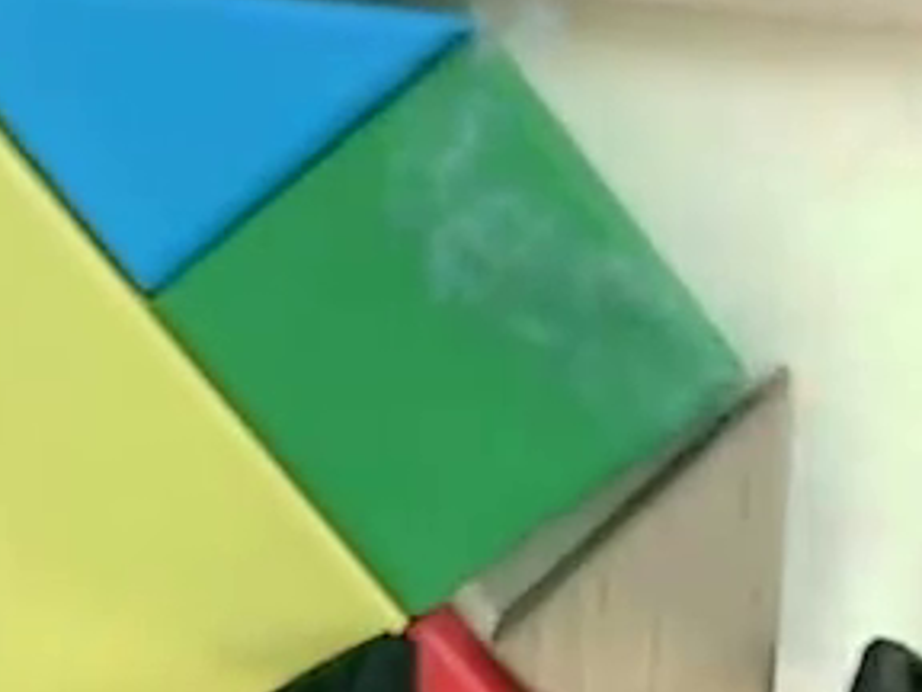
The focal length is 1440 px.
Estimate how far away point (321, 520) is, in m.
0.121
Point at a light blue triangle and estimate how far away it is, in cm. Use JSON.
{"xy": [164, 104], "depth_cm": 11.4}
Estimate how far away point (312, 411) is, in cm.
11.9
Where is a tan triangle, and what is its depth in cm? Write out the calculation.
Pixel: (648, 648)
Endpoints: (502, 618), (776, 636)
Size in the image = sqrt((776 - 502)^2 + (636 - 618)^2) = 275 px
True size: about 2.3 cm
Depth = focal length * true size / size in the image = 1440 * 2.3 / 275 = 12.0 cm
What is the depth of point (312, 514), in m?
0.121
